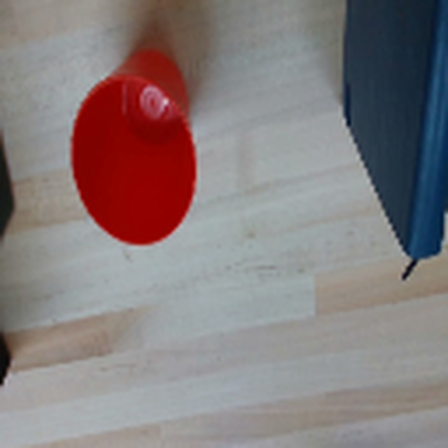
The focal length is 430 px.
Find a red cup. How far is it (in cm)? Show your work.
Position in the image: (134, 159)
Edge pixels: (75, 147), (194, 147)
Size in the image = 194 - 75 = 119 px
Actual size: about 8.1 cm
Distance from the camera = focal length * actual size / size in the image = 430 * 8.1 / 119 = 29.3 cm
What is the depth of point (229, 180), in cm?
35.8
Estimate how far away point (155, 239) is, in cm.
27.4
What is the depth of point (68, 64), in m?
0.323
